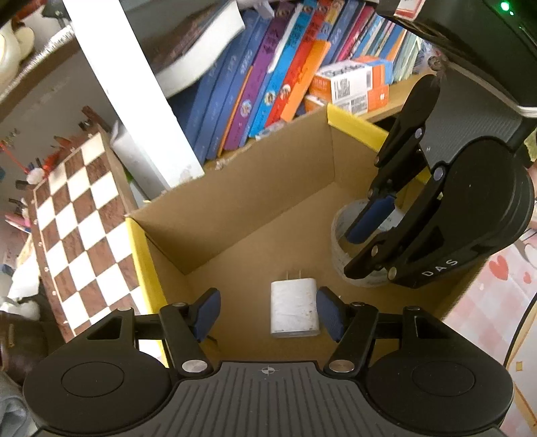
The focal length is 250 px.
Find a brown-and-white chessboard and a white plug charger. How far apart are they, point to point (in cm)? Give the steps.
Brown-and-white chessboard: at (77, 222), depth ≈ 21.1 cm
White plug charger: at (294, 309), depth ≈ 21.5 cm
Difference in the image plane ≈ 24.1 cm
Depth difference = 21.5 - 21.1 = 0.4 cm
Distance = √(difference in the image plane² + depth difference²) = √(24.1² + 0.4²) = 24.1 cm
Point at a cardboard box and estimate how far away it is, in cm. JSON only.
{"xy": [235, 188], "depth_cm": 25.1}
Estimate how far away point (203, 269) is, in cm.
29.5
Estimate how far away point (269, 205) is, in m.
0.295
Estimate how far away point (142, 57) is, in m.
0.147
